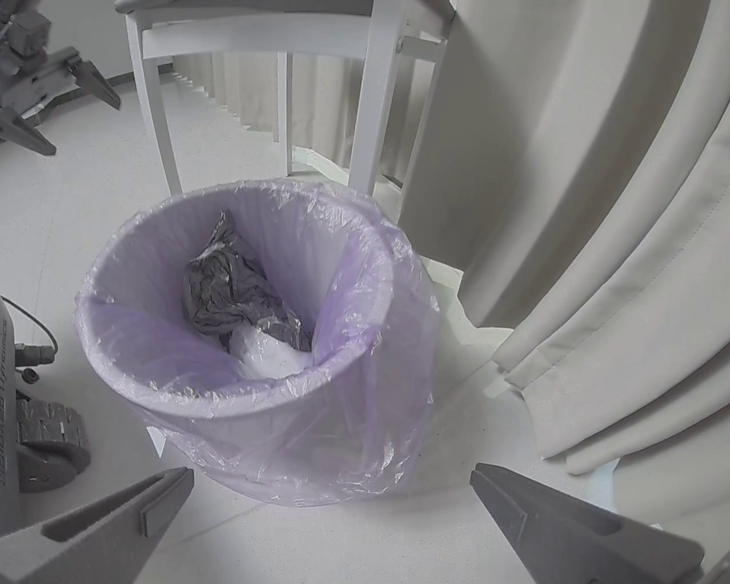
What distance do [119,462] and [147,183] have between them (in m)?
0.750

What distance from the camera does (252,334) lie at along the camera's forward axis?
0.874 feet

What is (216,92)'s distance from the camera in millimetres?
1143

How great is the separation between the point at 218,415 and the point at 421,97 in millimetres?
721

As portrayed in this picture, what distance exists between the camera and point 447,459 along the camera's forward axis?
0.348 metres

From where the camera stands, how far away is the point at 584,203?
0.292 metres

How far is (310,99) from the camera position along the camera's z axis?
75.2cm

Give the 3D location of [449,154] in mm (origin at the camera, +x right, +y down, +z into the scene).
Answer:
(133, -213, 440)

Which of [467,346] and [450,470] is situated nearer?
[450,470]

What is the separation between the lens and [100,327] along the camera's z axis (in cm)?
14.4

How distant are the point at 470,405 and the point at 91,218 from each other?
935mm

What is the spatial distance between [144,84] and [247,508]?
57.6 cm

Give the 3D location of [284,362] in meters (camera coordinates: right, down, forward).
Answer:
(-0.072, 0.063, 0.254)

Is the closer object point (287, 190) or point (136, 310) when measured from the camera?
point (136, 310)

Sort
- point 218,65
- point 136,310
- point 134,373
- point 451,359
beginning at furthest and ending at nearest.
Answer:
point 218,65, point 451,359, point 136,310, point 134,373

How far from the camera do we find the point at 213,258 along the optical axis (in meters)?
0.266

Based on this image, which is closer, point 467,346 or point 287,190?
point 287,190

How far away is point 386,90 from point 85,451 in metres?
0.492

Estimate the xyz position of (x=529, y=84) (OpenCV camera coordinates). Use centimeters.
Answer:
(21.9, -27.4, 32.7)

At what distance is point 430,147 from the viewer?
44.7 cm

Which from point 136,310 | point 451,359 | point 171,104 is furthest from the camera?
point 171,104

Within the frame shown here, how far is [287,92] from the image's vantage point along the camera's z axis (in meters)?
0.611

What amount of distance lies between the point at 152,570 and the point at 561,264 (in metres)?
0.618
